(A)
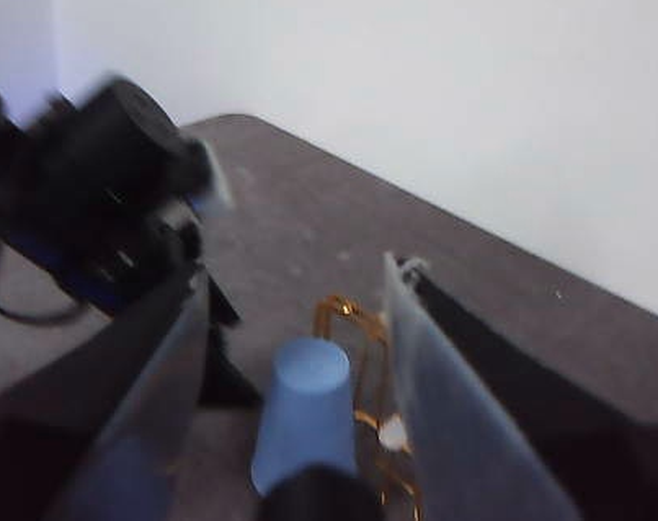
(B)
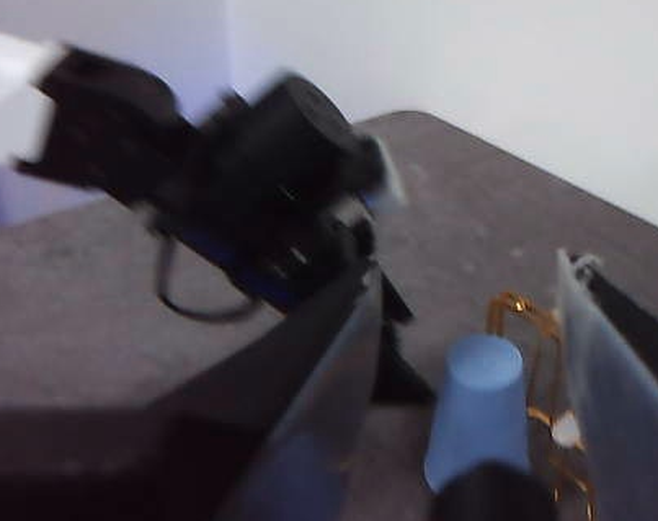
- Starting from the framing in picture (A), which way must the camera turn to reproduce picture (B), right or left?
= left
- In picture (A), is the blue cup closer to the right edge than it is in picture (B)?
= no
